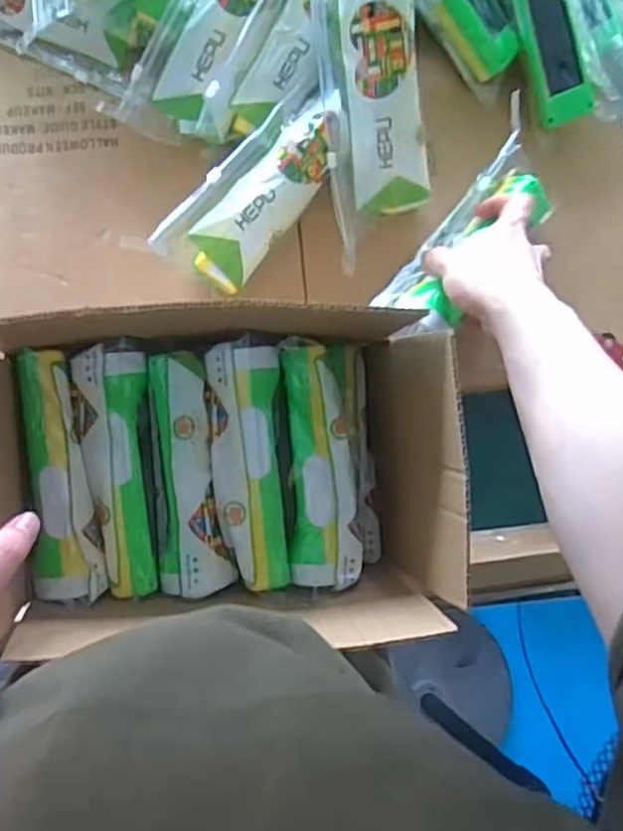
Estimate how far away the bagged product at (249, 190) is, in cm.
55.2
